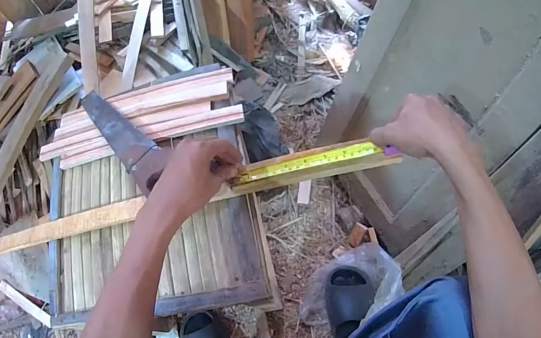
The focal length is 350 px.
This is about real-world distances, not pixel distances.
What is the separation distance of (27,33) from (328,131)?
39.38 inches

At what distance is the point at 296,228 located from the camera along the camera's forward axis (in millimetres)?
816

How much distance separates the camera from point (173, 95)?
556mm

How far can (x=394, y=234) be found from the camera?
705 millimetres

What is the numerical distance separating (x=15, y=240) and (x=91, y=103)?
0.933 ft

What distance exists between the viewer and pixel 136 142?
1.669 feet

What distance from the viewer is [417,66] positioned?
55.2 centimetres

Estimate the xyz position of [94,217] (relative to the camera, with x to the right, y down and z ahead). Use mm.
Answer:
(-264, 65, 476)

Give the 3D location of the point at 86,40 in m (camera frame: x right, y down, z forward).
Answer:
(-0.414, -0.313, 0.689)

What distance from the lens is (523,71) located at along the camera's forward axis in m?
0.384

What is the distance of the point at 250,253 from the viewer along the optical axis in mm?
435

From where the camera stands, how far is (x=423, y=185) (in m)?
0.616

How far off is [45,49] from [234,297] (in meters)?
1.042

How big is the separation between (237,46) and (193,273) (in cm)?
74.3

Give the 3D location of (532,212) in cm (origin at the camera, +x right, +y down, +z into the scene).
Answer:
(39.1, 4.6, 41.3)

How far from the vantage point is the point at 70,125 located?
0.570 meters
